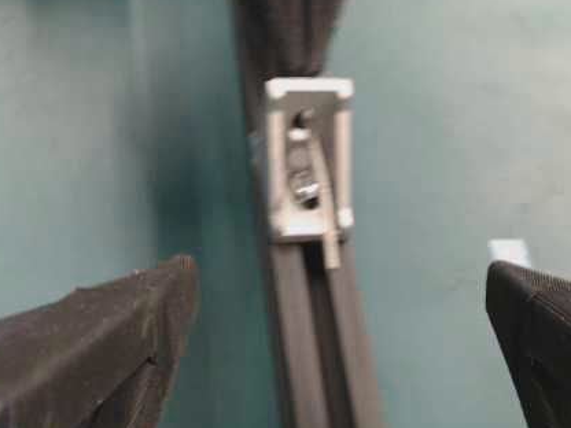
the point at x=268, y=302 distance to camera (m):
0.209
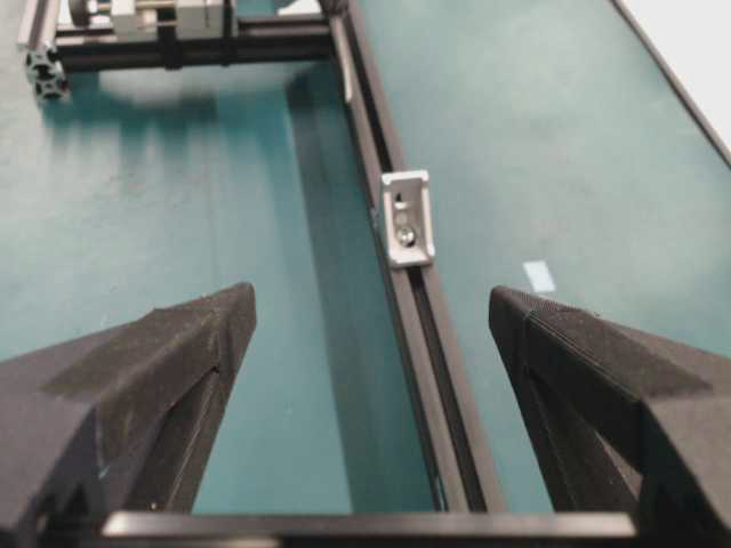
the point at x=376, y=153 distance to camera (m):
0.344
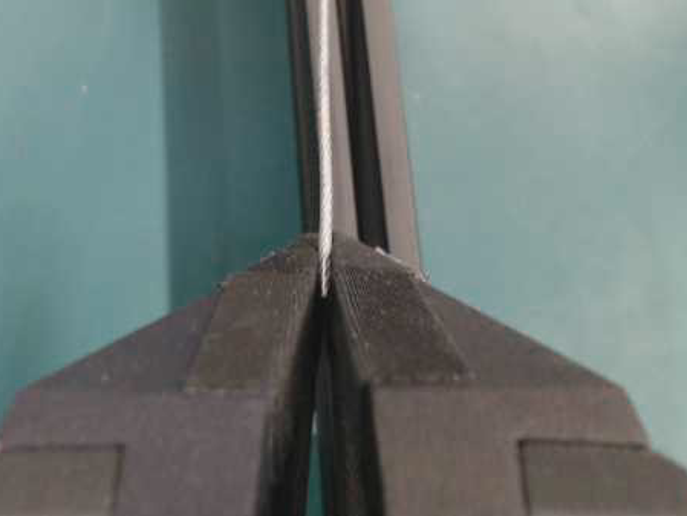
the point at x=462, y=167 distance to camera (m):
0.245
